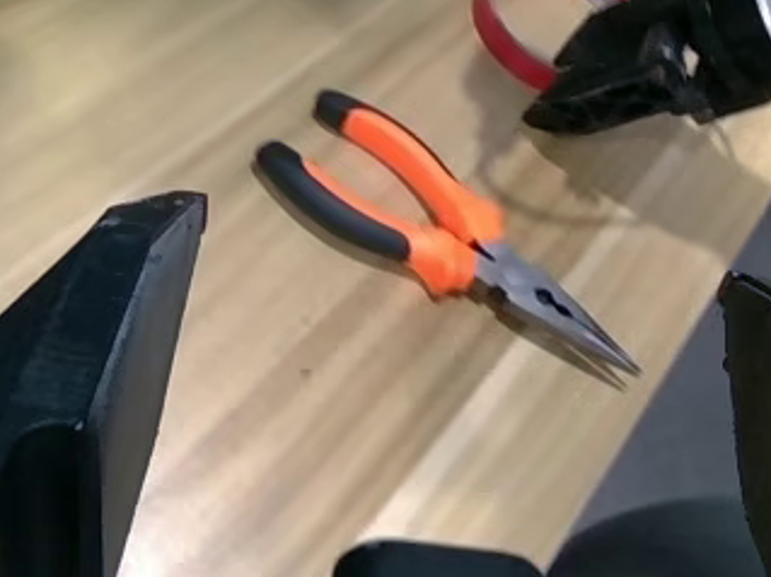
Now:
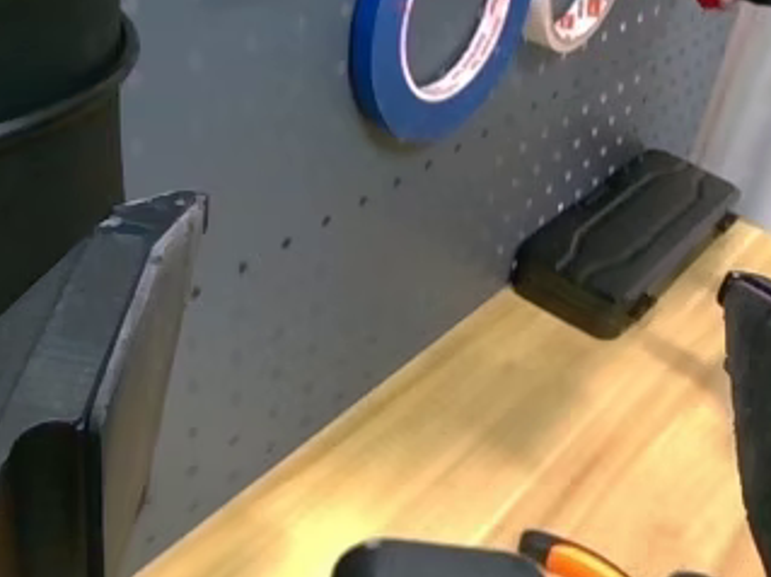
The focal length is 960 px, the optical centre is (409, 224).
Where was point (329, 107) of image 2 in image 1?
out of view
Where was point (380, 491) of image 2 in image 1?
[152, 26]
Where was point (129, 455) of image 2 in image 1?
on the gripper
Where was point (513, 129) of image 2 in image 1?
out of view
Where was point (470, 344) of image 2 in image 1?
out of view
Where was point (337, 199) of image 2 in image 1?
out of view
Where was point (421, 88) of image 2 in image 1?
out of view
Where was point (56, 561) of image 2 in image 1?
on the gripper
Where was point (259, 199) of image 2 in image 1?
out of view
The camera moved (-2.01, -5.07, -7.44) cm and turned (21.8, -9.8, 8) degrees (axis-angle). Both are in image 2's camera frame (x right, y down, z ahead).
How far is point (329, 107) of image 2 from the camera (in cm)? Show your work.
In image 1: out of view, so can't triangulate
Depth by eye ≈ 36.8 cm
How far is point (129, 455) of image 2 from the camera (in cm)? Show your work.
In image 1: it moves with the camera, so can't triangulate
Depth by eye ≈ 9.3 cm
